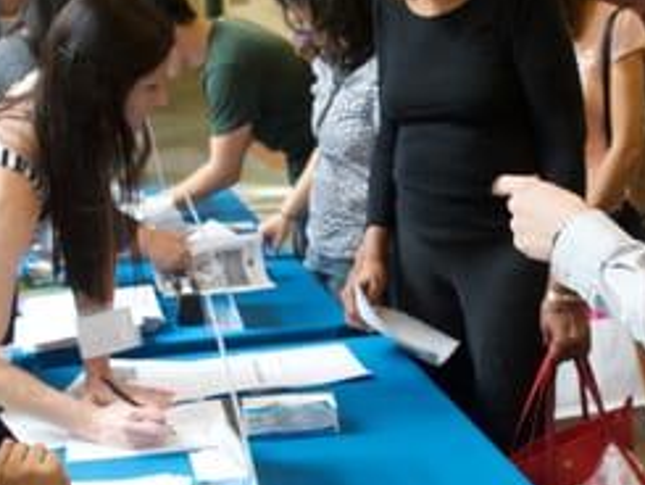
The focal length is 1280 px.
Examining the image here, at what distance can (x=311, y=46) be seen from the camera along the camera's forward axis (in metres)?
2.99

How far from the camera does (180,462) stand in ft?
6.02

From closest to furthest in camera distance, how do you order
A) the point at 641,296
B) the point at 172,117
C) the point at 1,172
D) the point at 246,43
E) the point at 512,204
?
the point at 641,296
the point at 512,204
the point at 1,172
the point at 246,43
the point at 172,117

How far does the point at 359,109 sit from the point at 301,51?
48cm

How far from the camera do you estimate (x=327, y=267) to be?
2.85m

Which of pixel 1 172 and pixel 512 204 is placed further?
pixel 1 172

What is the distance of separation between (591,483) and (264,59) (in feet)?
6.31

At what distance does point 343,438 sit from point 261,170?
382 centimetres

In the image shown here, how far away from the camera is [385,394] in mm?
2117

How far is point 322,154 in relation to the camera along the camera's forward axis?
281 cm

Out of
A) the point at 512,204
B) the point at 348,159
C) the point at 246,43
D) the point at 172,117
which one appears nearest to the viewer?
the point at 512,204

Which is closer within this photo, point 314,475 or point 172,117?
point 314,475

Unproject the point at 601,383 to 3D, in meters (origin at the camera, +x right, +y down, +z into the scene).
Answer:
(0.55, 0.28, 2.46)

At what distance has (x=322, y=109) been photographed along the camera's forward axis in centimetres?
294

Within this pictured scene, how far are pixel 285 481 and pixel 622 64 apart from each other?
155 centimetres

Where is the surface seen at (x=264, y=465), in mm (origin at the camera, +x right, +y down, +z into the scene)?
(-80, 314, 1811)

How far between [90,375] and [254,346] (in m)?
0.43

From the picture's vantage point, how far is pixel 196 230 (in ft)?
10.0

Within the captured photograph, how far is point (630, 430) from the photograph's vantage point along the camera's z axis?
191 cm

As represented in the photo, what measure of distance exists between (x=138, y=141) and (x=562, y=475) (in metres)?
0.83

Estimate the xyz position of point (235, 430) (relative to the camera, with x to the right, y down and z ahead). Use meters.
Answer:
(-0.12, 0.27, 1.84)

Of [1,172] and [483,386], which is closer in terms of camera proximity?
[1,172]

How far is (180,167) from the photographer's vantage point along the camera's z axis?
592cm
